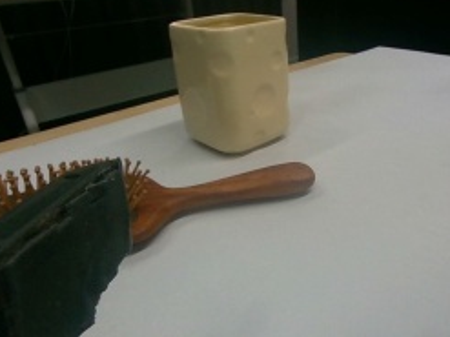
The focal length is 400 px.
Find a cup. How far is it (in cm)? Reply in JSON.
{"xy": [228, 46], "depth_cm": 30.9}
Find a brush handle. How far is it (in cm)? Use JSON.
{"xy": [285, 179], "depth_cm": 28.3}
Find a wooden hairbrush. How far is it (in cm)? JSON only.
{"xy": [159, 203], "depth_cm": 26.0}
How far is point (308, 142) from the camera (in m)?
0.38
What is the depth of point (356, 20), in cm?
109.5
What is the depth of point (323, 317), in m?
0.19
